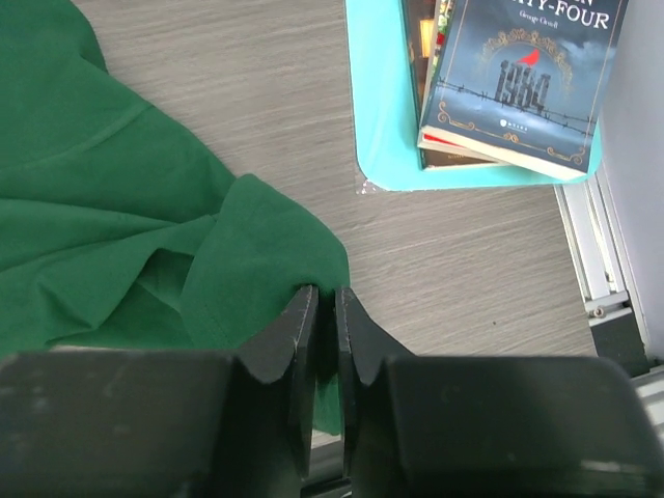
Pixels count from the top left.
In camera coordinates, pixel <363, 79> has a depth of 38.1 cm.
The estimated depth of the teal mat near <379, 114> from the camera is 38.0 cm.
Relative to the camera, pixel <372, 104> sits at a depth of 38.0 cm.
